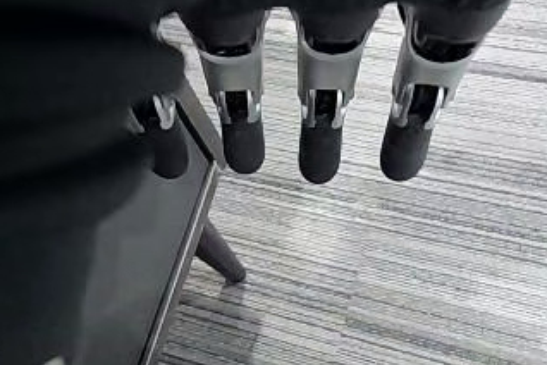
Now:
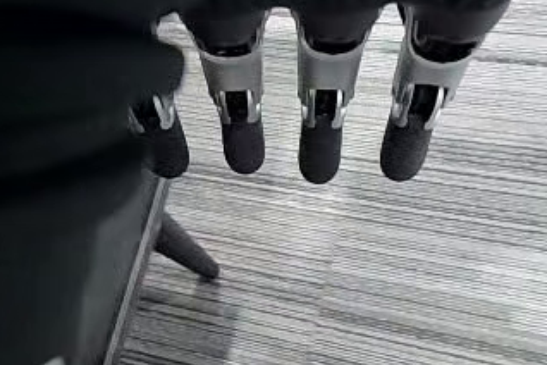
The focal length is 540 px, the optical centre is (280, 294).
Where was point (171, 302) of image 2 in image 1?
[195, 303]
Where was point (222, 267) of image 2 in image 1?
[249, 272]
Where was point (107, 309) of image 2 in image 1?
[150, 308]
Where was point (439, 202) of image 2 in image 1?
[471, 217]
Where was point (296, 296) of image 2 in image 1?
[322, 305]
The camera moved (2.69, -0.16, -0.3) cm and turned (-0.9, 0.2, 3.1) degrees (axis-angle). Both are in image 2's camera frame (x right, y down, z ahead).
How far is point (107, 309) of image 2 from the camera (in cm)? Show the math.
Match in image 1: (150, 308)
Lens distortion: small
Without the rotation = (150, 308) rotated by (0.9, -0.2, -3.1) degrees = (149, 307)
Disparity in x = 149 - 107 = 42 px
Pixels from centre = 149 - 280 = -131 px
Depth = (focal length · move right - pixels from centre · move ahead) / disparity = (540 · 2.69 - (-131) · (-0.3)) / 42 = (1452.6 - 39.3) / 42 = 1413.3 / 42 = 33.6 cm
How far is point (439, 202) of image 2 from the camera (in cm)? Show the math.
Match in image 1: (471, 217)
Lens distortion: small
Without the rotation = (471, 217) rotated by (0.9, -0.2, -3.1) degrees = (465, 198)
Disparity in x = 465 - 439 = 26 px
Pixels from centre = 465 - 280 = 185 px
Depth = (focal length · move right - pixels from centre · move ahead) / disparity = (540 · 2.69 - 185 · (-0.3)) / 26 = (1452.6 - (-55.5)) / 26 = 1508.1 / 26 = 58.0 cm
